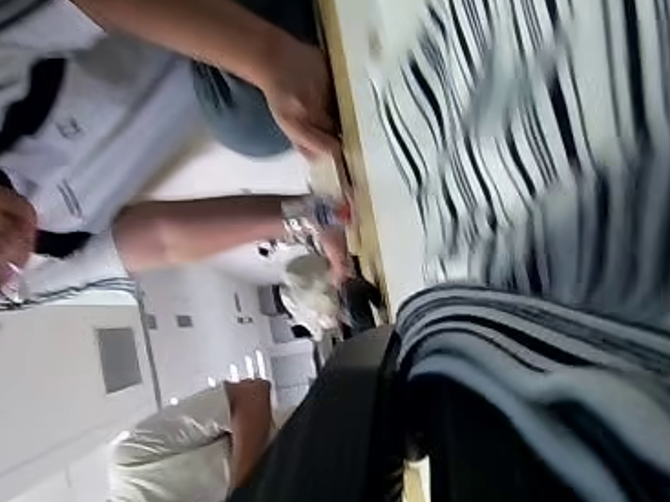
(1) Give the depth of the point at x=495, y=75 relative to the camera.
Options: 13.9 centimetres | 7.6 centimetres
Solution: 13.9 centimetres
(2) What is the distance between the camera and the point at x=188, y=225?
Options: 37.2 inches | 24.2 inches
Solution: 37.2 inches
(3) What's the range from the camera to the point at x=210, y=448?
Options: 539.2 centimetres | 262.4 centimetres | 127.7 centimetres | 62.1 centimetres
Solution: 127.7 centimetres
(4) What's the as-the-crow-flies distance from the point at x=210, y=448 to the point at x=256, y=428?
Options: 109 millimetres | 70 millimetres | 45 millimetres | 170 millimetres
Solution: 109 millimetres
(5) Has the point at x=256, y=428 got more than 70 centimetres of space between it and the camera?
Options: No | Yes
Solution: Yes
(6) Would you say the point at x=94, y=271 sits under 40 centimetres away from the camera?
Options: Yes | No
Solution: No
